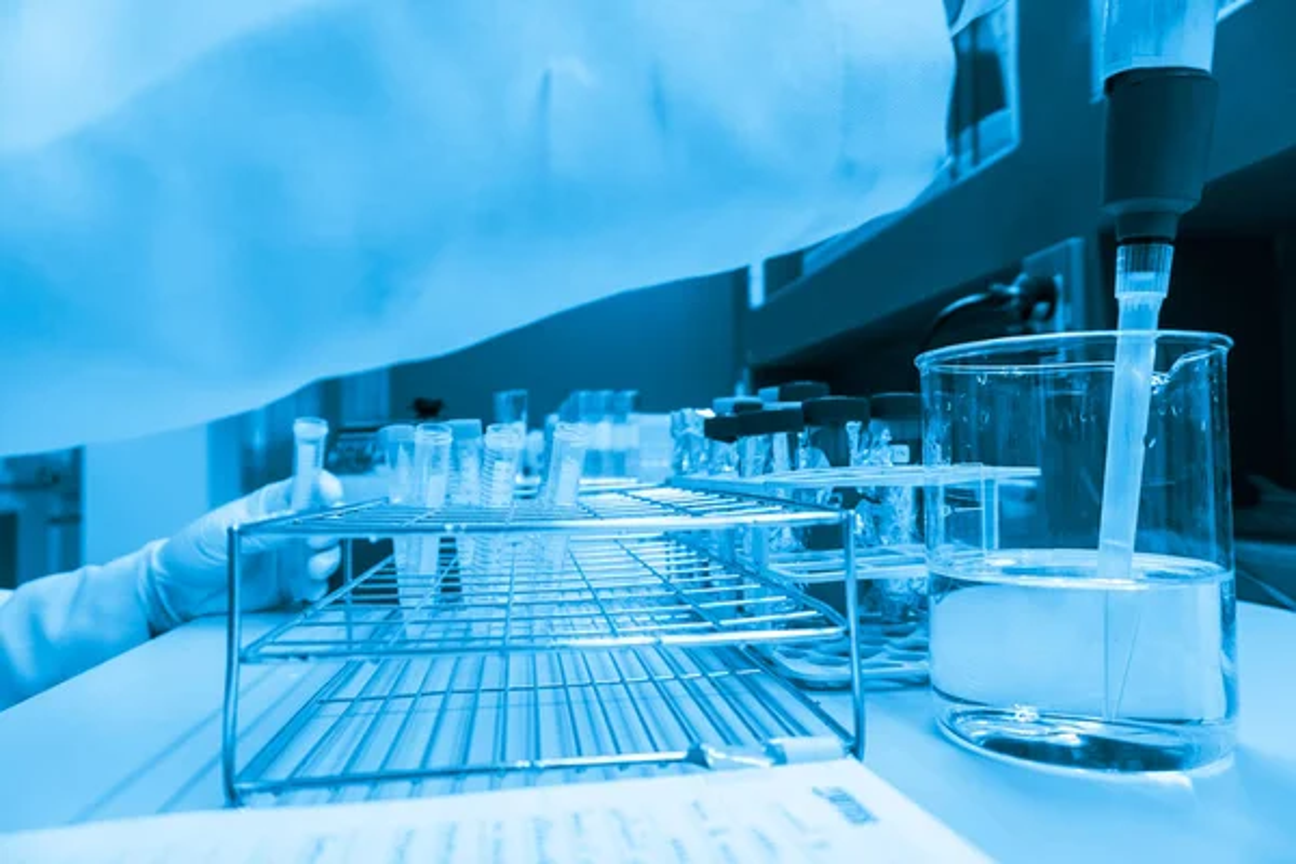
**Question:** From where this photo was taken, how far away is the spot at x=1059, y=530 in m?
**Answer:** 0.30

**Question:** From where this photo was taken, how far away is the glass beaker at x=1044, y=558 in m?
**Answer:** 0.30

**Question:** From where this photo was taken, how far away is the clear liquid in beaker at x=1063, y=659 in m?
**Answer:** 0.27

